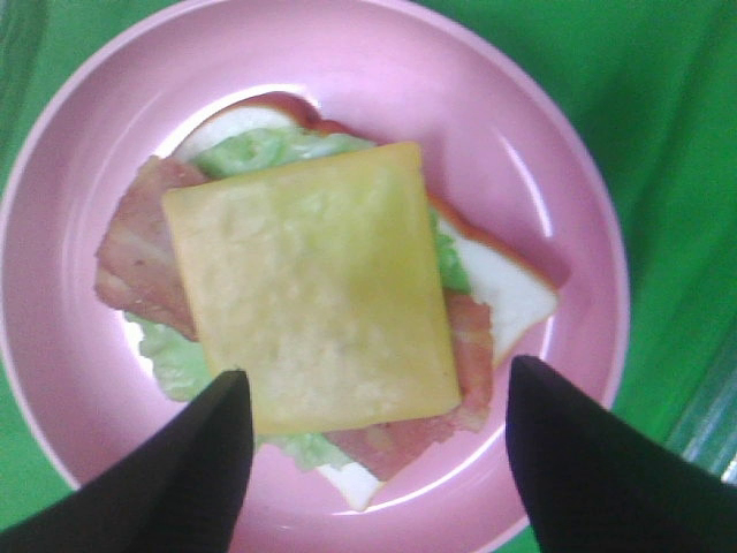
Q1. To point the jaws dead-on at the cheese, how much should they move horizontally and vertically in the gripper's frame?
A1. Slide 1.9 cm to the left and 0.4 cm up.

Q2. To point the jaws dead-on at the plate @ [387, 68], how much should they move horizontally and vertically in the gripper's frame?
A2. Slide 0.8 cm to the right and 6.2 cm up.

Q3. how much further does the gripper need to advance to be level with the plate
A3. Around 9.6 cm to go.

Q4. Is the gripper going to be short of the cheese even after moving 3.5 cm in the direction it points? (yes/no)
A4. yes

